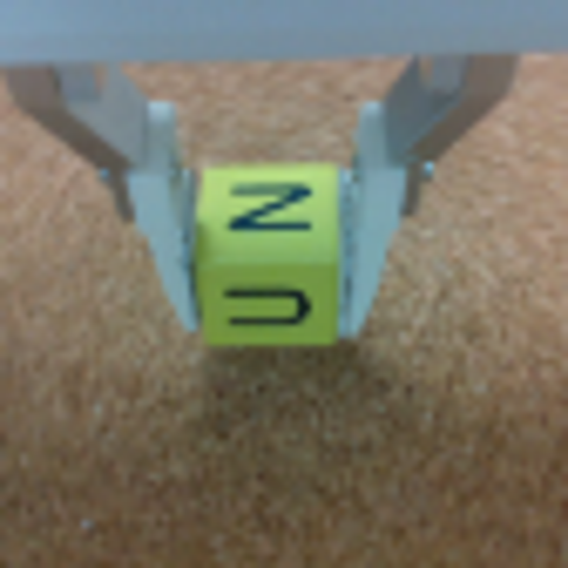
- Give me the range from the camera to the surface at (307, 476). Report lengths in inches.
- About 7.3 in.
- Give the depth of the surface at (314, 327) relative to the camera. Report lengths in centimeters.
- About 19.1 cm.
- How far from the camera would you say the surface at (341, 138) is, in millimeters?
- About 254 mm.
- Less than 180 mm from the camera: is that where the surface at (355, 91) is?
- No.
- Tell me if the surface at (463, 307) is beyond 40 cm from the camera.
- No.
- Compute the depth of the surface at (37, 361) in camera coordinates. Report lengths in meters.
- About 0.210 m.
